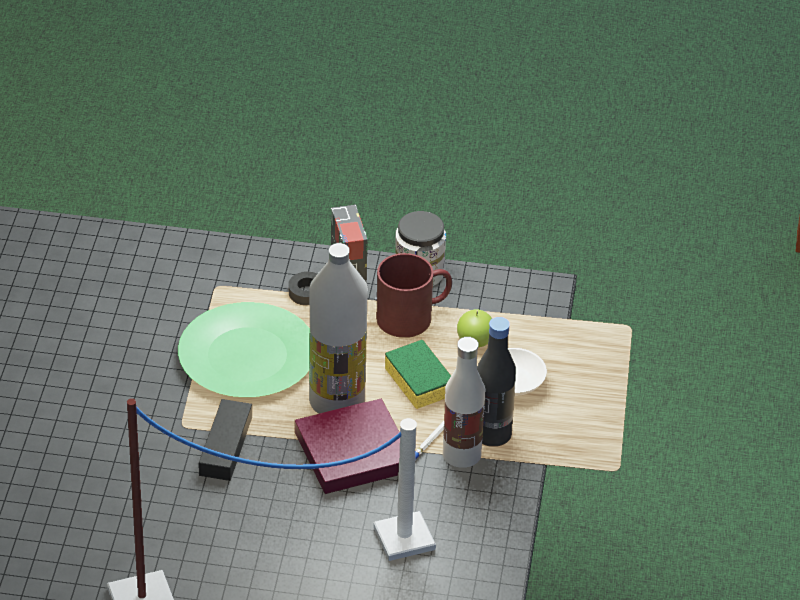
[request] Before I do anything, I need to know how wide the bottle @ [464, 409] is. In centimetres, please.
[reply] Roughly 6 cm.
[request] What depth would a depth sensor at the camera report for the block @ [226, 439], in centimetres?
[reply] Roughly 441 cm.
